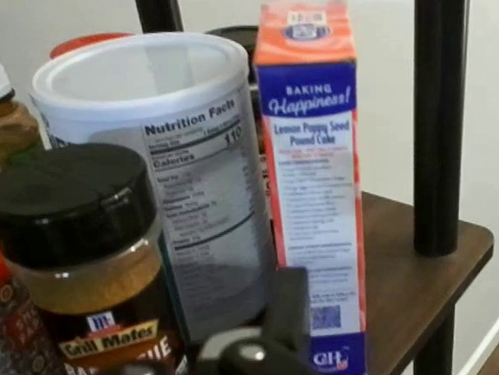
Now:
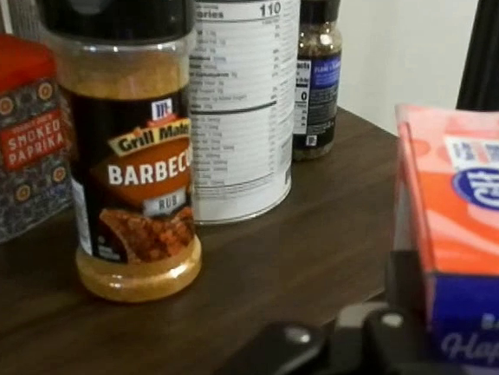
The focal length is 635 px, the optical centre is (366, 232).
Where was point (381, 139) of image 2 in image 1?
hidden
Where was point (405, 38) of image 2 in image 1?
hidden
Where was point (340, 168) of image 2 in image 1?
hidden
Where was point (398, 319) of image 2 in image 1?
on the gripper
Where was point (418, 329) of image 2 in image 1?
on the gripper
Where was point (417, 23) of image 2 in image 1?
hidden
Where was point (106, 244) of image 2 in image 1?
out of view
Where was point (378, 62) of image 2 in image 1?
hidden
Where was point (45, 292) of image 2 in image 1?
out of view
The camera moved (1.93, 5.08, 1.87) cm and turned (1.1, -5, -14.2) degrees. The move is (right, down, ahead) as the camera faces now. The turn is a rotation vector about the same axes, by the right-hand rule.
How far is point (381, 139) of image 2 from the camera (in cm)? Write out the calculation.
Match in image 1: hidden, so can't triangulate
Estimated depth ~ 47.1 cm
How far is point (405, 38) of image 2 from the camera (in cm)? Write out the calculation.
Match in image 1: hidden, so can't triangulate
Estimated depth ~ 87.6 cm
